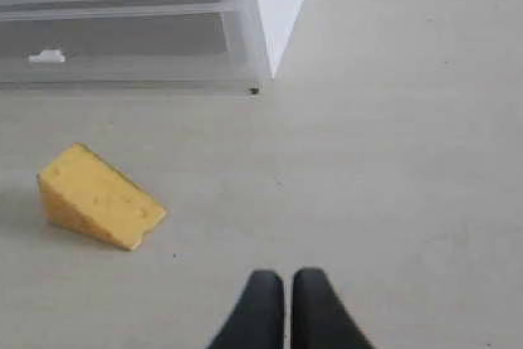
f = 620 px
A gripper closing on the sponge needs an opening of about 4.6 cm.
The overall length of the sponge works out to 6.9 cm.
